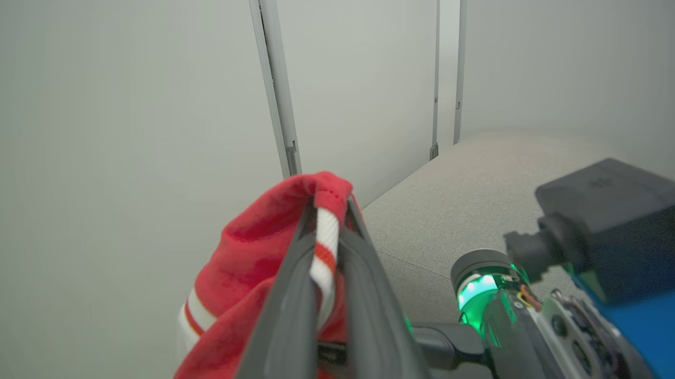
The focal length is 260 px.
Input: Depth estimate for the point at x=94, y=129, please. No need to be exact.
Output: Around 40 cm.
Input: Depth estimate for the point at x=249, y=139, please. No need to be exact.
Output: Around 63 cm.
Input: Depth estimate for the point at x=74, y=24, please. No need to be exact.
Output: Around 36 cm.
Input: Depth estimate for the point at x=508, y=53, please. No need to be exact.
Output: Around 115 cm.
